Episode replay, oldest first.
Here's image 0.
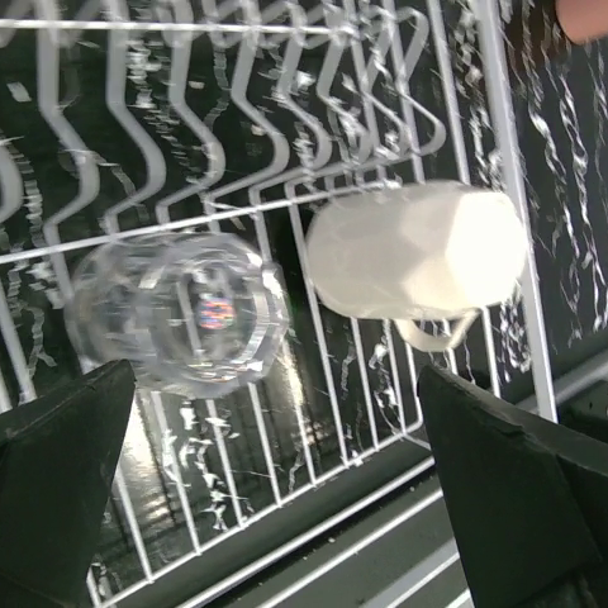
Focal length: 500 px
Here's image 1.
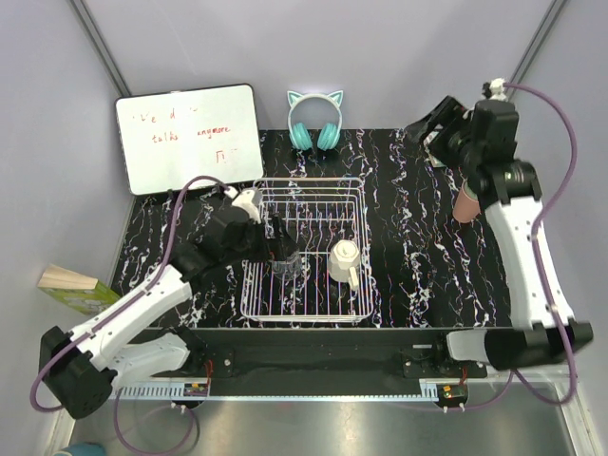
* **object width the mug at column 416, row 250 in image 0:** 13 centimeters
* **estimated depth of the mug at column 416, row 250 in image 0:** 25 centimeters
